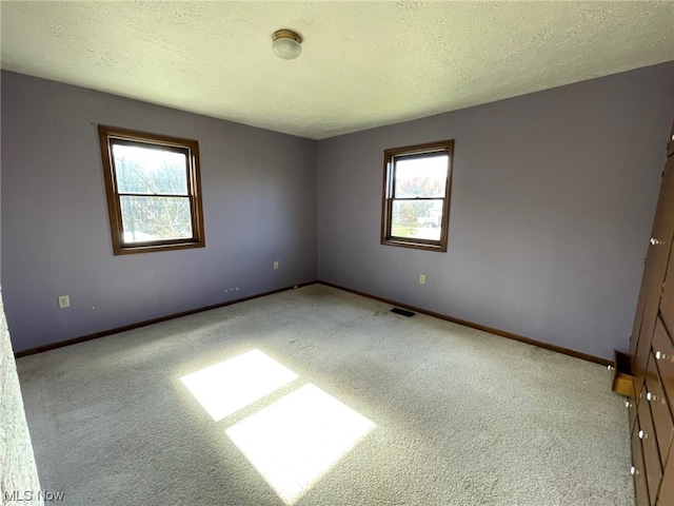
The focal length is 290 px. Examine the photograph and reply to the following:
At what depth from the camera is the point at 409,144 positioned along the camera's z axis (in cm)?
339

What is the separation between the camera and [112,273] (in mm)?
2842

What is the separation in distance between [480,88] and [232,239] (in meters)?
3.06

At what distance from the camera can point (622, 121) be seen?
7.04 ft

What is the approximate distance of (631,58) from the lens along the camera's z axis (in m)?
1.93

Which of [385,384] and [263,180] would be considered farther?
[263,180]

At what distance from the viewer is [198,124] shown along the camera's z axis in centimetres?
320

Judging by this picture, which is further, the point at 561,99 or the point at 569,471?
the point at 561,99

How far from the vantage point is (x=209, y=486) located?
1.35 meters

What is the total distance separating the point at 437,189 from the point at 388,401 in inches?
91.5

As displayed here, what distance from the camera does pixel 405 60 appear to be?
2000 millimetres

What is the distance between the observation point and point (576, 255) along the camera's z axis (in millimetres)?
2426

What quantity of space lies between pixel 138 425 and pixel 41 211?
2017 mm

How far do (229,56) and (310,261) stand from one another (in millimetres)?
3112

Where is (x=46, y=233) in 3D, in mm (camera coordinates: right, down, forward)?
(-2466, -166, 2477)

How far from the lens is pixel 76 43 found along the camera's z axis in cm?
183

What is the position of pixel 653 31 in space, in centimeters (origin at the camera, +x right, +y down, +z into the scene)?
(179, -125, 165)

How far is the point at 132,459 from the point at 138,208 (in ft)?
7.65

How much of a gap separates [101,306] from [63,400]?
1.12 m

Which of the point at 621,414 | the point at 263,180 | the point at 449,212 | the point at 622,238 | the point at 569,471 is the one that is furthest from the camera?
the point at 263,180

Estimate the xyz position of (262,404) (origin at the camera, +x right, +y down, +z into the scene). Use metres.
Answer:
(-0.48, 0.98, 1.89)

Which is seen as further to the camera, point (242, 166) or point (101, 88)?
point (242, 166)

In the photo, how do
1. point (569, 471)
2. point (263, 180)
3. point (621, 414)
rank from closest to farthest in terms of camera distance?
point (569, 471)
point (621, 414)
point (263, 180)
